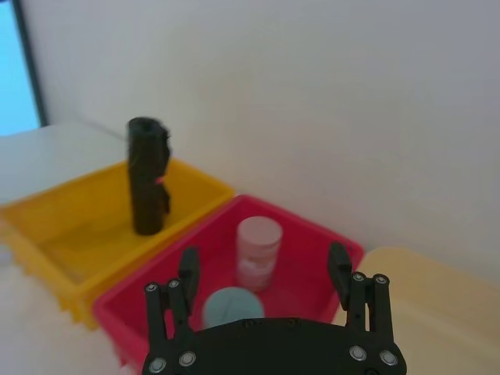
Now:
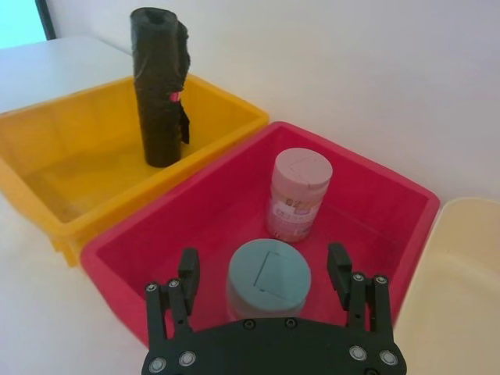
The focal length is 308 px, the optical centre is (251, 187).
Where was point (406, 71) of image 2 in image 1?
[335, 153]
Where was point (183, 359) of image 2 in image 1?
on the gripper
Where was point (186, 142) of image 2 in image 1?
[167, 214]
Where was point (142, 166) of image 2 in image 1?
[134, 235]
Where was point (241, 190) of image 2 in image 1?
[214, 251]
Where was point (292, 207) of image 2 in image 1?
[254, 263]
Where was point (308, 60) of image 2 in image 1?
[264, 144]
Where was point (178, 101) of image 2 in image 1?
[162, 183]
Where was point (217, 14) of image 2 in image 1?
[191, 110]
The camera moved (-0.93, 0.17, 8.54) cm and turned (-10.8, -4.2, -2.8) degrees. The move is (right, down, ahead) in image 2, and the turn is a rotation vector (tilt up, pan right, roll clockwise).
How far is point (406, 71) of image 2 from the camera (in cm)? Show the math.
In image 1: (335, 153)
Lens distortion: small
Corrected for the turn = (335, 153) rotated by (10.8, 4.2, 2.8) degrees = (367, 96)
Shift in x = 367 - 406 = -39 px
Pixels from centre = 367 - 251 = 116 px
Depth = (focal length * move right - pixels from centre * move ahead) / shift = (308 * (-0.93) - 116 * 8.54) / (-39) = (-286.44 - 990.64) / (-39) = -1277.08 / (-39) = 32.7 cm
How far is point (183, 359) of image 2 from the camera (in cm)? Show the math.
In image 1: it moves with the camera, so can't triangulate
Depth by eye: about 10.1 cm
